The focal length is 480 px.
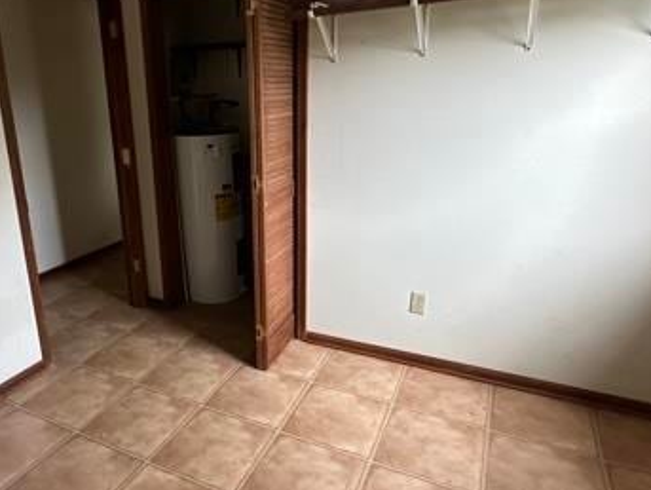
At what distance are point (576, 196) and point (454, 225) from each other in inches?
17.7

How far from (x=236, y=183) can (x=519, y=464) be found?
2061 mm

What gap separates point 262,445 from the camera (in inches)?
74.2

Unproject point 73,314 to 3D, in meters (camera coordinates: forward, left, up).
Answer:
(2.85, 1.64, -0.44)

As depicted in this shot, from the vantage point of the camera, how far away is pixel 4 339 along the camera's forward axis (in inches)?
80.5

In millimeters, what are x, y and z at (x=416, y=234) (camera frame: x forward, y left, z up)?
(2311, -383, 54)

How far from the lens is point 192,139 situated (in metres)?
2.70

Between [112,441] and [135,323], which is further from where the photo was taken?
[135,323]

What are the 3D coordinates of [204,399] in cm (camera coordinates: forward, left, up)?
(213, 57, -70)

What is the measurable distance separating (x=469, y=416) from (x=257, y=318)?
0.99 meters

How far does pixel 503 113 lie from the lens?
6.73 ft

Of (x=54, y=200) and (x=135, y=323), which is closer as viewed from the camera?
(x=135, y=323)

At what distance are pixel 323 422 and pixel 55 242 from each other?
2.67m

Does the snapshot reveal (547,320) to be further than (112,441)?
Yes

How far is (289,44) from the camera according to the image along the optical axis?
7.02 ft

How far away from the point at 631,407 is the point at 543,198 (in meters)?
0.93

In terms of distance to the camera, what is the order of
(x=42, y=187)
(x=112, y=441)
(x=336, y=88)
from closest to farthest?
(x=112, y=441), (x=336, y=88), (x=42, y=187)

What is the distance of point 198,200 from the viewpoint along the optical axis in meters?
2.84

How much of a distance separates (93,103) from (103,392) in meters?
2.59

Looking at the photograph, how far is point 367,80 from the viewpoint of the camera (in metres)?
2.16

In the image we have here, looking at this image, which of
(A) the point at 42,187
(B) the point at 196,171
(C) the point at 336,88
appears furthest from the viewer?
(A) the point at 42,187

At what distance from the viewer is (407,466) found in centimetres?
186

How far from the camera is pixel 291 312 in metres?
2.60
